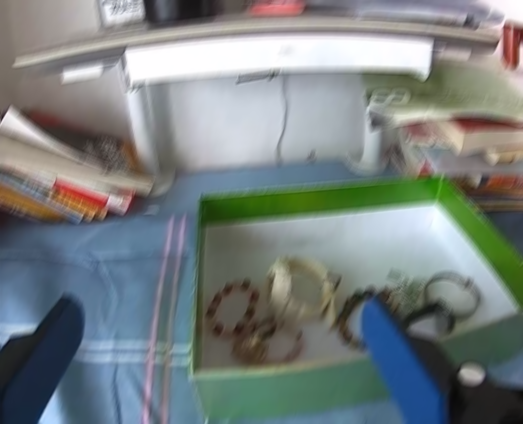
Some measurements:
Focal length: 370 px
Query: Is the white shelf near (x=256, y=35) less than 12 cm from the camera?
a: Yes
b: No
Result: b
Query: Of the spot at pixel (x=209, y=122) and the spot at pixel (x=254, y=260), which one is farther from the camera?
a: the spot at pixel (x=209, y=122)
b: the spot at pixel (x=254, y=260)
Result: a
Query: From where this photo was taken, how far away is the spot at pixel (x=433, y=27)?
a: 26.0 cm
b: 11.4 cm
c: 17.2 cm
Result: a
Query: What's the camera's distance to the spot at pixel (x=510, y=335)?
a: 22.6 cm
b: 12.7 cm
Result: a
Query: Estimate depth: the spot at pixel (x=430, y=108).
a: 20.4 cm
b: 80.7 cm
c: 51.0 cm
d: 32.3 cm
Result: d
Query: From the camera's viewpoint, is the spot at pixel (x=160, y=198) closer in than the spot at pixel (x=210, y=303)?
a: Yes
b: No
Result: b
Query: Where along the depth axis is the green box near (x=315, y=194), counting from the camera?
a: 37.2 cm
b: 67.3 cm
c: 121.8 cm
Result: a
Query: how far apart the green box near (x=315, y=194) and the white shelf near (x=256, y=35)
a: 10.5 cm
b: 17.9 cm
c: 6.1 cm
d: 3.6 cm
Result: b
